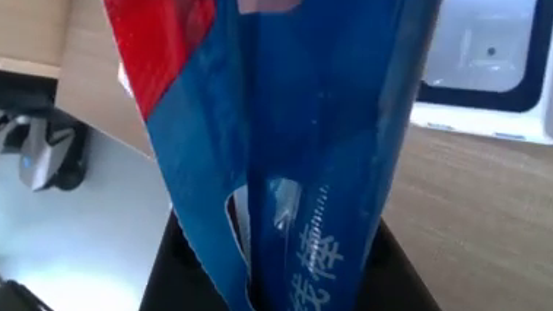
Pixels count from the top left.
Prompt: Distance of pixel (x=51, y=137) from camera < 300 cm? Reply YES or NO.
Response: YES

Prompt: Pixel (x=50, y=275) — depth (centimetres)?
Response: 208.3 cm or so.

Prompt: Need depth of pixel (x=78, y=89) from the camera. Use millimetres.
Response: Close to 733 mm.

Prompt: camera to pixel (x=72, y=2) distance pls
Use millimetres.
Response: Close to 742 mm.

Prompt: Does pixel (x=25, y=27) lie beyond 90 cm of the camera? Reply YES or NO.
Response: NO

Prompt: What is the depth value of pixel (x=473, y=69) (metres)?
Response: I'd estimate 0.316 m.

